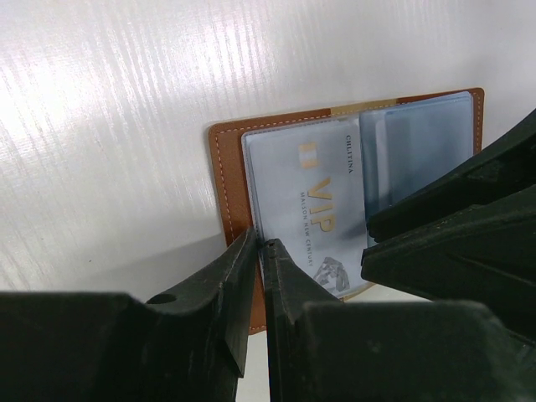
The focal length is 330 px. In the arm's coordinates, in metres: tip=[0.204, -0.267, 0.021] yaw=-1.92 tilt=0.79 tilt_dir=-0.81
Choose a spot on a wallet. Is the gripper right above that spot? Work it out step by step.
Wallet: pixel (226, 134)
Where the gripper would land: (256, 246)
Gap right in the picture ≈ -0.011 m
Gap up in the picture ≈ 0.050 m
Picture right, in the arm's axes = (cos(yaw), sin(yaw)) = (cos(-1.92), sin(-1.92)) = (-0.342, -0.940)
Picture up, in the arm's axes = (-sin(yaw), cos(yaw)) = (0.940, -0.342)
Move = gap right × picture right + gap up × picture up = -0.011 × (-0.342, -0.940) + 0.050 × (0.940, -0.342) = (0.051, -0.007) m
Target = tip + move = (0.204, -0.267) + (0.051, -0.007) = (0.255, -0.274) m
Length of the move = √(0.051² + (-0.007)²) = 0.051 m
Lined up (within 0.02 m)? 0.051 ≥ 0.02, so no
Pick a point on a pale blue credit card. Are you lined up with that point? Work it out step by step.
Pale blue credit card: pixel (304, 172)
Where the gripper would land: (256, 246)
Gap right in the picture ≈ 0.024 m
Gap up in the picture ≈ 0.033 m
Picture right, in the arm's axes = (cos(yaw), sin(yaw)) = (cos(-1.92), sin(-1.92)) = (-0.342, -0.940)
Picture up, in the arm's axes = (-sin(yaw), cos(yaw)) = (0.940, -0.342)
Move = gap right × picture right + gap up × picture up = 0.024 × (-0.342, -0.940) + 0.033 × (0.940, -0.342) = (0.023, -0.034) m
Target = tip + move = (0.204, -0.267) + (0.023, -0.034) = (0.227, -0.301) m
Length of the move = √(0.023² + (-0.034)²) = 0.041 m
Lined up (within 0.02 m)? 0.041 ≥ 0.02, so no
